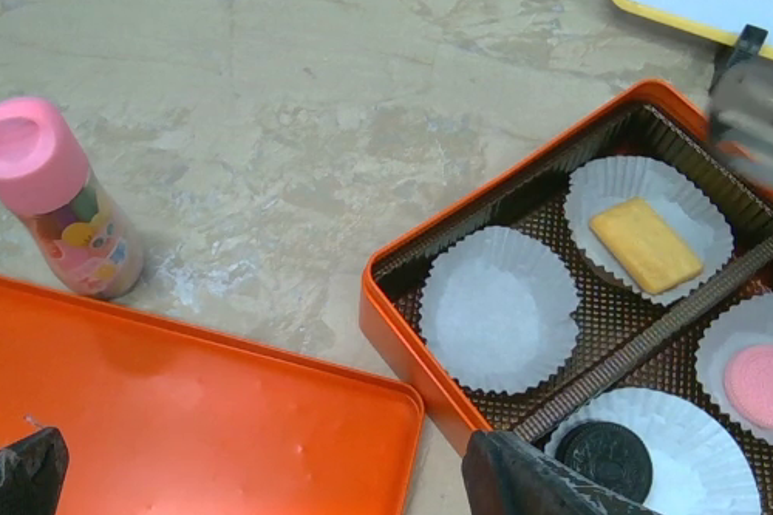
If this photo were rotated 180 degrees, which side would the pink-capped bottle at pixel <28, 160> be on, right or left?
Right

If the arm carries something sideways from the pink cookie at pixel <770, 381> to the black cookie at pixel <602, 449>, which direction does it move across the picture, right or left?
Left

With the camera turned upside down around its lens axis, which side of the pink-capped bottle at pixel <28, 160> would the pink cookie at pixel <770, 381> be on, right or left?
Left

